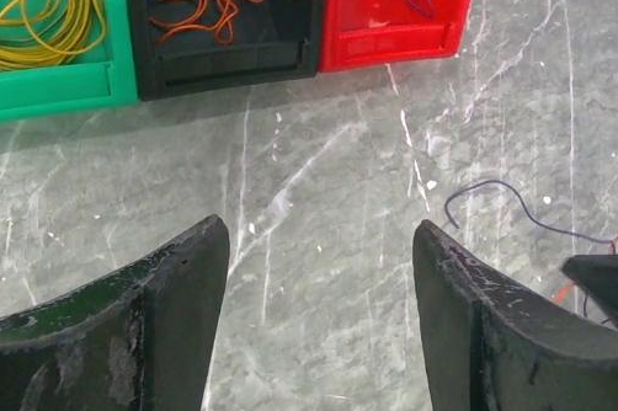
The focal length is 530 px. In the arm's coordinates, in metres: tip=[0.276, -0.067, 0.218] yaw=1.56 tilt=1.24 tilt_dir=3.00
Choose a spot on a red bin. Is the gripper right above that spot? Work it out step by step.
Red bin: pixel (393, 44)
Going straight down, the gripper lands at: (212, 289)
Gap right in the picture ≈ 0.108 m
Gap up in the picture ≈ 0.176 m
Picture right, in the arm's axes = (cos(yaw), sin(yaw)) = (cos(1.56), sin(1.56)) = (0.011, 1.000)
Picture up, in the arm's axes = (-sin(yaw), cos(yaw)) = (-1.000, 0.011)
Move = gap right × picture right + gap up × picture up = 0.108 × (0.011, 1.000) + 0.176 × (-1.000, 0.011) = (-0.175, 0.110) m
Goal = tip + move = (0.276, -0.067) + (-0.175, 0.110) = (0.101, 0.043) m
Length of the move = √((-0.175)² + 0.110²) = 0.207 m
Lined up (within 0.02 m)? 0.207 ≥ 0.02, so no
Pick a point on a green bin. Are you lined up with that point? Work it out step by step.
Green bin: pixel (4, 94)
Going straight down, the gripper lands at: (212, 289)
Gap right in the picture ≈ -0.126 m
Gap up in the picture ≈ 0.094 m
Picture right, in the arm's axes = (cos(yaw), sin(yaw)) = (cos(1.56), sin(1.56)) = (0.011, 1.000)
Picture up, in the arm's axes = (-sin(yaw), cos(yaw)) = (-1.000, 0.011)
Move = gap right × picture right + gap up × picture up = -0.126 × (0.011, 1.000) + 0.094 × (-1.000, 0.011) = (-0.095, -0.125) m
Goal = tip + move = (0.276, -0.067) + (-0.095, -0.125) = (0.181, -0.192) m
Length of the move = √((-0.095)² + (-0.125)²) = 0.157 m
Lined up (within 0.02 m)? 0.157 ≥ 0.02, so no
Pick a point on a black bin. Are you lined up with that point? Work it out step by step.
Black bin: pixel (220, 60)
Going straight down, the gripper lands at: (212, 289)
Gap right in the picture ≈ -0.013 m
Gap up in the picture ≈ 0.137 m
Picture right, in the arm's axes = (cos(yaw), sin(yaw)) = (cos(1.56), sin(1.56)) = (0.011, 1.000)
Picture up, in the arm's axes = (-sin(yaw), cos(yaw)) = (-1.000, 0.011)
Move = gap right × picture right + gap up × picture up = -0.013 × (0.011, 1.000) + 0.137 × (-1.000, 0.011) = (-0.137, -0.011) m
Goal = tip + move = (0.276, -0.067) + (-0.137, -0.011) = (0.139, -0.078) m
Length of the move = √((-0.137)² + (-0.011)²) = 0.137 m
Lined up (within 0.02 m)? 0.137 ≥ 0.02, so no
